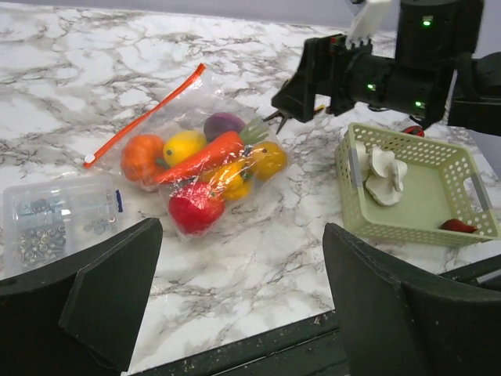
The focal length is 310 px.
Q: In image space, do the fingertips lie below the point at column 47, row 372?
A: no
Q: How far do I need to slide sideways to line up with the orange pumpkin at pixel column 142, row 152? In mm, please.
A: 153 millimeters left
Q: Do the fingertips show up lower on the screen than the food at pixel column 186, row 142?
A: yes
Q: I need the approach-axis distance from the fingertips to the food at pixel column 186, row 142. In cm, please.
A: ~25.9 centimeters
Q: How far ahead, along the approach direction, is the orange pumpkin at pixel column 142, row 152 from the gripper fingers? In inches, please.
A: ~9.7 inches
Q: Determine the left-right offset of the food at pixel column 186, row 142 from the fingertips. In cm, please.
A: 8.9 centimeters left
